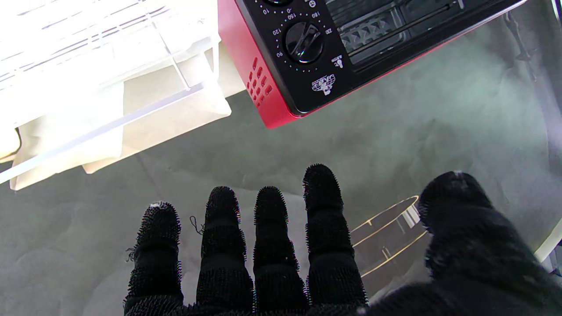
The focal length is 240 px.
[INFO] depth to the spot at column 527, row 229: 89.9 cm.
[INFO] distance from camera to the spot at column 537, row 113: 91.2 cm.
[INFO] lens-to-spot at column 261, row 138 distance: 61.7 cm.
